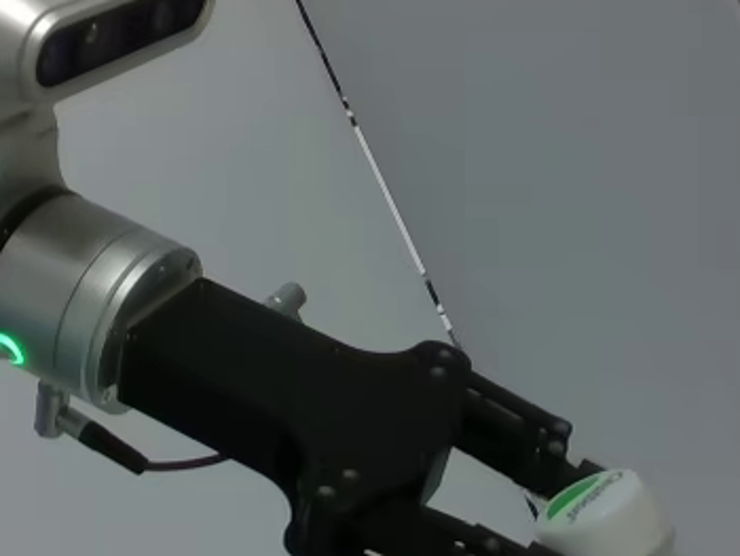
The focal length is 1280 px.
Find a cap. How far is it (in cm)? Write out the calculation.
Position in the image: (599, 508)
Opposite edges: (562, 553), (650, 494)
Apparent size = sqrt((650 - 562)^2 + (553 - 494)^2) = 106 px
True size: about 3.1 cm
Distance = focal length * true size / apparent size = 1280 * 3.1 / 106 = 37.4 cm
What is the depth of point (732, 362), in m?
0.73
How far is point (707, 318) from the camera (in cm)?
72.8
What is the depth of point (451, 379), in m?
0.39
